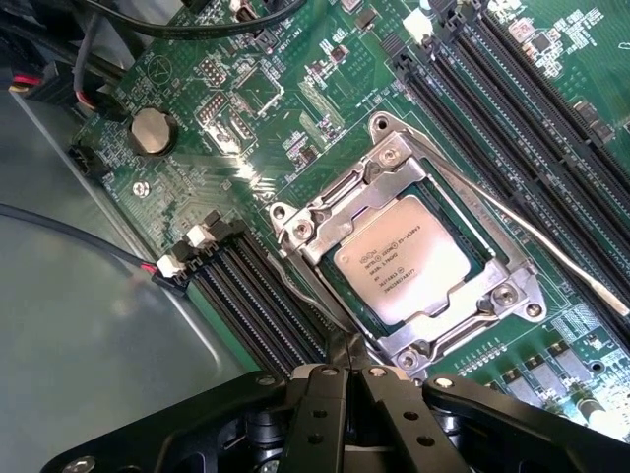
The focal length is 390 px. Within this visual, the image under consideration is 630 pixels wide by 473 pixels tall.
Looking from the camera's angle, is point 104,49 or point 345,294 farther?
point 104,49

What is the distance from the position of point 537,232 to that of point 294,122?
0.342 ft

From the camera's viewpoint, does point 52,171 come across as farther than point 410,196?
Yes

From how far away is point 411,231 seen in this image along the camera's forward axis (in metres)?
0.150

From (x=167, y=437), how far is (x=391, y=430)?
0.047 meters

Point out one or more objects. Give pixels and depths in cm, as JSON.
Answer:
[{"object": "socket", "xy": [298, 228], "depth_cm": 16.3}, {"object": "motherboard", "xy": [267, 128], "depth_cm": 16.6}]

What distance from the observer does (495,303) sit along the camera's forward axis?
147 millimetres

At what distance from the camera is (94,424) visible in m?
0.118

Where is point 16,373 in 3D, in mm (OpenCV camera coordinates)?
(-87, 39, 112)

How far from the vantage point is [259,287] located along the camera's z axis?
173 mm

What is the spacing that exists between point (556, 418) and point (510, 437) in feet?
0.037

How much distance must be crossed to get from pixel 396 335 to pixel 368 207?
0.175 feet

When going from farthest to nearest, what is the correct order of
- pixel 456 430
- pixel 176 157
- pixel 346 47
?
pixel 176 157, pixel 346 47, pixel 456 430

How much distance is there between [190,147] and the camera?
176 mm

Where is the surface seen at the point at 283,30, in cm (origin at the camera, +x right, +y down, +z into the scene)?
(-1.3, -8.7, 15.8)

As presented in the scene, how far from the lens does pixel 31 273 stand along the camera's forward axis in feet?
0.435

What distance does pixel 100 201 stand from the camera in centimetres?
18.4

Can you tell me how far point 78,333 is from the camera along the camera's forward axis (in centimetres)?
13.2
